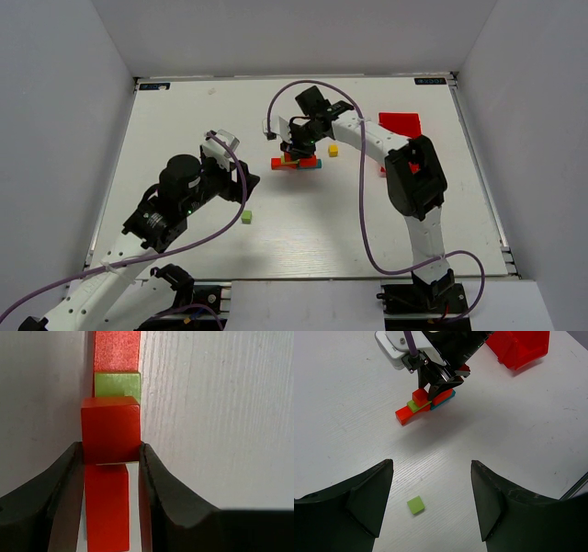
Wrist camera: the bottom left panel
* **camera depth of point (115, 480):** 17.8 centimeters
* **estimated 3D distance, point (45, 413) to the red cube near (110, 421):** 7.8 centimeters
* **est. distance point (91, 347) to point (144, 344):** 3.3 centimeters
